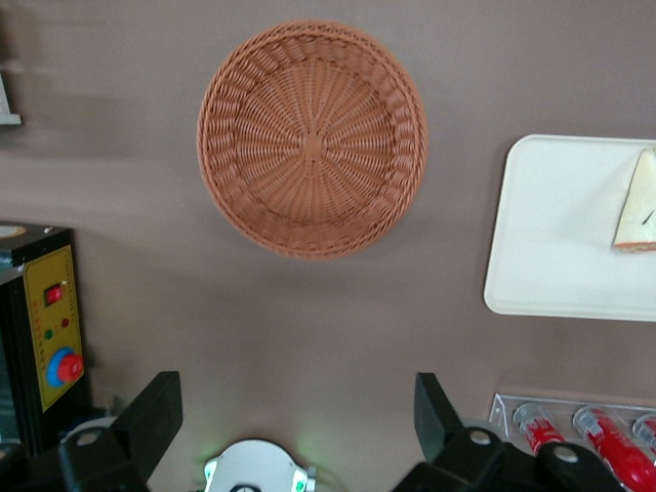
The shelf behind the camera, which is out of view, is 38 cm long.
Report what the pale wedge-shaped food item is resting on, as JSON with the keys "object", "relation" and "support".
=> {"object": "pale wedge-shaped food item", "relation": "on", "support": "white rectangular tray"}
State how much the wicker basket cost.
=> I can't tell the basket's price from a photo.
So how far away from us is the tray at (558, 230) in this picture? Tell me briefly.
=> Approximately 579 millimetres.
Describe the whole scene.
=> A round, empty wicker basket sits on a plain greyish-brown surface, with a white tray holding a pale wedge of food to its right. At the left is a black device with a yellow panel and a red button, and at the lower right a clear container holds red cans. Black gripper parts and a white rounded object are visible along the bottom edge.
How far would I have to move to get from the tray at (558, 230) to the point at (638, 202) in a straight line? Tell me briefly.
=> Close to 110 millimetres.
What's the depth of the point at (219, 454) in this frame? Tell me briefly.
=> Roughly 732 millimetres from the viewpoint.
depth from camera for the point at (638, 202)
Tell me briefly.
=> 557 millimetres.
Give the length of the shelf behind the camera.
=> 38 cm
